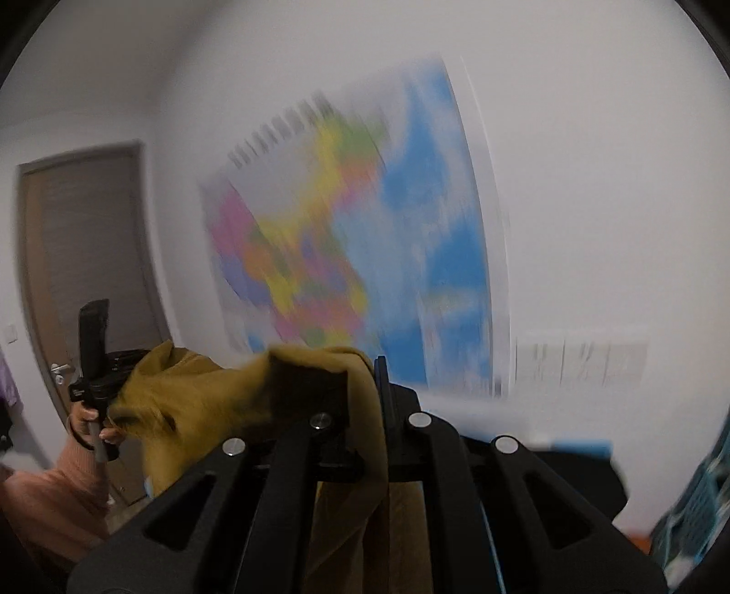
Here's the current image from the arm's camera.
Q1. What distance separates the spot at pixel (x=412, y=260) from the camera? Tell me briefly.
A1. Maybe 545 mm.

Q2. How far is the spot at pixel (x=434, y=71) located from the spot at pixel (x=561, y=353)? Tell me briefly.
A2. Just about 587 mm.

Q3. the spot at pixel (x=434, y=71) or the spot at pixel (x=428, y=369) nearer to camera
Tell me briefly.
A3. Looks like the spot at pixel (x=434, y=71).

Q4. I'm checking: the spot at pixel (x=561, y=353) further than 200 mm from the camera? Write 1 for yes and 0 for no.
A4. 1

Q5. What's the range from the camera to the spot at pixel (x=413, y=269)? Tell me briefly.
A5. Maybe 549 mm.

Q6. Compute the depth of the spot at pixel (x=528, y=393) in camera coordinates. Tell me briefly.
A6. That's 472 mm.

